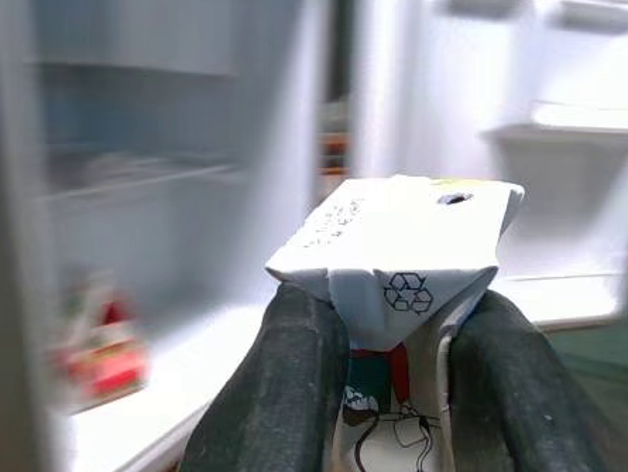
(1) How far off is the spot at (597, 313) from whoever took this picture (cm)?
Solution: It's about 66.7 cm away.
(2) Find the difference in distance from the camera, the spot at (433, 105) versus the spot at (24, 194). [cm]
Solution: About 27.8 cm.
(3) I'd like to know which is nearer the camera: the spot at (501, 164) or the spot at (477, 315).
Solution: The spot at (477, 315) is the nearer one.
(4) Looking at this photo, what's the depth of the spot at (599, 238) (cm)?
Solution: The spot at (599, 238) sits about 69.0 cm away.
